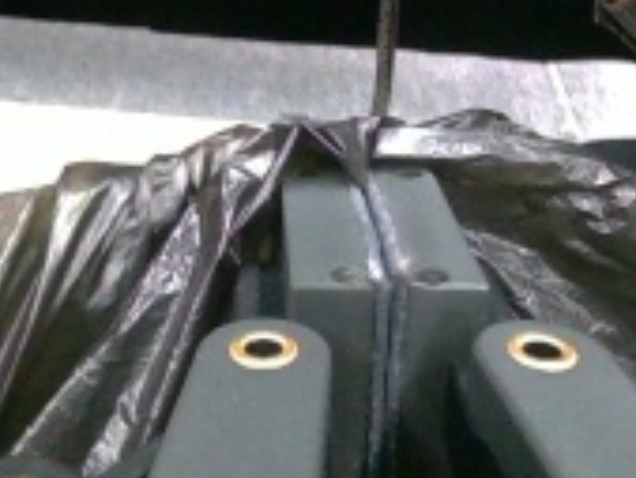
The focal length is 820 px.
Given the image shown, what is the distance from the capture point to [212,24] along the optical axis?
149.7 centimetres

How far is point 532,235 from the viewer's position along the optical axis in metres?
0.163

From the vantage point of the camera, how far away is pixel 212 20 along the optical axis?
4.894 feet

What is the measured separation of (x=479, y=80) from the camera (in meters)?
1.594

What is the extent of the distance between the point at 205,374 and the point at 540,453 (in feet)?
0.090

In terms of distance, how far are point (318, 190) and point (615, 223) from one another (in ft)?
0.233

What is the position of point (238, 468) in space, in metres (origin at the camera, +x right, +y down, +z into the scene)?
(-0.006, 0.016, 0.060)

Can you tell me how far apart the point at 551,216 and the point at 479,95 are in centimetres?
145.3

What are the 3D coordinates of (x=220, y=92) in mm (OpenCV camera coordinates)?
(-191, -285, 1556)

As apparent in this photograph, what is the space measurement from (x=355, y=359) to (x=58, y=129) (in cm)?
47.8

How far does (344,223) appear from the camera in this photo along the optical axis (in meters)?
0.099

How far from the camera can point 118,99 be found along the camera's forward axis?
4.933 ft

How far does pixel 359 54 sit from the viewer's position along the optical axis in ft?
5.557

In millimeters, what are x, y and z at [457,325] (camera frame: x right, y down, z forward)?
(14, 9, 85)

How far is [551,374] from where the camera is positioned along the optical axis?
0.071 m

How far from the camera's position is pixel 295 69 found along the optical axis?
163.3cm
